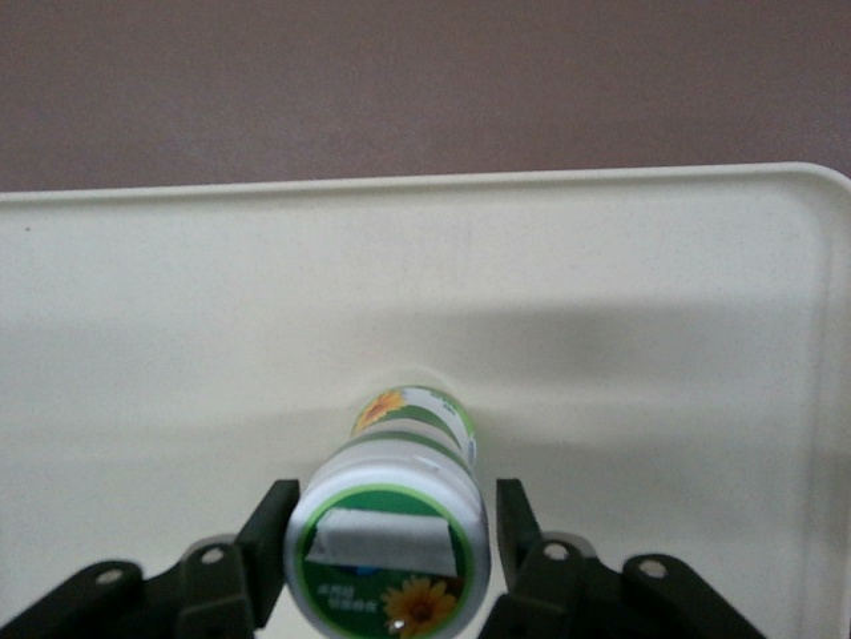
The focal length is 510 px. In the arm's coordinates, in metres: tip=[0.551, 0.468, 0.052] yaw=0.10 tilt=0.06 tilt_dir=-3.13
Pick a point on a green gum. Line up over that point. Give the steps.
Green gum: pixel (388, 531)
Going straight down, the gripper lands at: (399, 496)
Gap right in the picture ≈ 0.001 m
Gap up in the picture ≈ 0.004 m
Picture right, in the arm's axes = (cos(yaw), sin(yaw)) = (cos(0.10), sin(0.10)) = (0.995, 0.100)
Picture up, in the arm's axes = (-sin(yaw), cos(yaw)) = (-0.100, 0.995)
Move = gap right × picture right + gap up × picture up = 0.001 × (0.995, 0.100) + 0.004 × (-0.100, 0.995) = (0.001, 0.004) m
Target = tip + move = (0.551, 0.468) + (0.001, 0.004) = (0.552, 0.472) m
Length of the move = √(0.001² + 0.004²) = 0.004 m
Lined up to begin with (within 0.02 m)? 0.004 < 0.02, so yes
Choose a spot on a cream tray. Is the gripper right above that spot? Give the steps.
Cream tray: pixel (638, 332)
Going straight down, the gripper lands at: (399, 496)
Gap right in the picture ≈ 0.089 m
Gap up in the picture ≈ 0.040 m
Picture right, in the arm's axes = (cos(yaw), sin(yaw)) = (cos(0.10), sin(0.10)) = (0.995, 0.100)
Picture up, in the arm's axes = (-sin(yaw), cos(yaw)) = (-0.100, 0.995)
Move = gap right × picture right + gap up × picture up = 0.089 × (0.995, 0.100) + 0.040 × (-0.100, 0.995) = (0.085, 0.049) m
Target = tip + move = (0.551, 0.468) + (0.085, 0.049) = (0.636, 0.517) m
Length of the move = √(0.085² + 0.049²) = 0.098 m
Lined up (within 0.02 m)? 0.098 ≥ 0.02, so no
